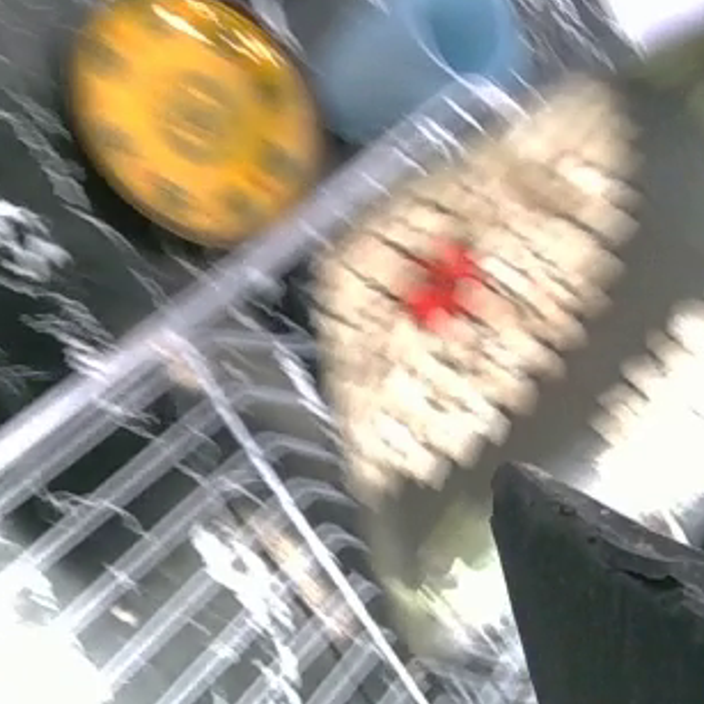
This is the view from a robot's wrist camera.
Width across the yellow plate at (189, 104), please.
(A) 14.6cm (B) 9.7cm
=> (A)
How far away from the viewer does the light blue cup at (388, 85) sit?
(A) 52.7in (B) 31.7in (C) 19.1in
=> (C)
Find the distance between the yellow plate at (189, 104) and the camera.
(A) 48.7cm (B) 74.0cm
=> (A)
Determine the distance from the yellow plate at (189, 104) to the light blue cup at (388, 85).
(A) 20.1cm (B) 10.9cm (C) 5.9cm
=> (B)
